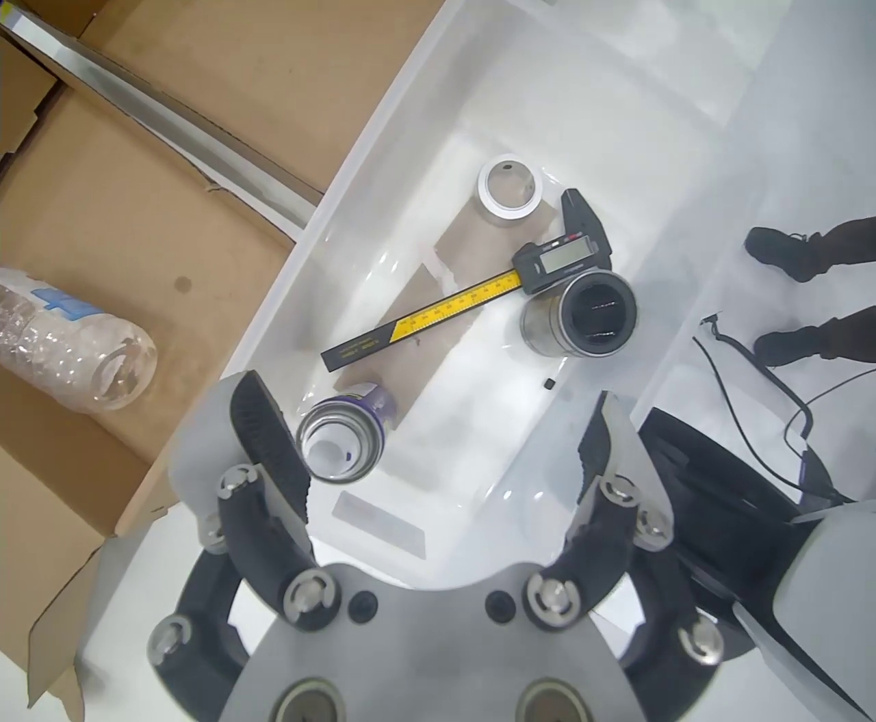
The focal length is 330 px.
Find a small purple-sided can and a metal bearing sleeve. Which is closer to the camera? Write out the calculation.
Small purple-sided can: pixel (345, 438), depth ≈ 15.2 cm
Metal bearing sleeve: pixel (580, 316), depth ≈ 19.9 cm
Comparison: 15.2 < 19.9
Closer to the camera: small purple-sided can
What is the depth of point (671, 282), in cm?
20.6
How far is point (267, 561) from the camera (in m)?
0.068
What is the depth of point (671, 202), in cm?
26.0
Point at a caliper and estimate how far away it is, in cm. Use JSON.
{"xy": [450, 308], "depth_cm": 25.0}
